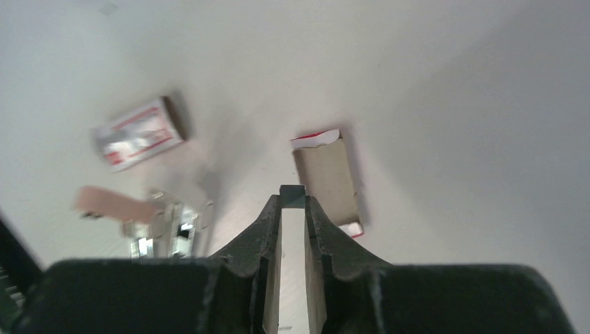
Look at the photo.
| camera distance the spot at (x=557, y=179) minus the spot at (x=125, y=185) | -5.5 cm. |
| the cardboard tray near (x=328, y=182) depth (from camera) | 22.5 cm. |
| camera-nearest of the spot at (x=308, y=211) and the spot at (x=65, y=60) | The spot at (x=308, y=211). |
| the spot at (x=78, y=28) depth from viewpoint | 24.6 cm. |
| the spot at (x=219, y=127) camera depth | 23.6 cm. |
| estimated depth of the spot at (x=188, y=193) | 24.7 cm. |
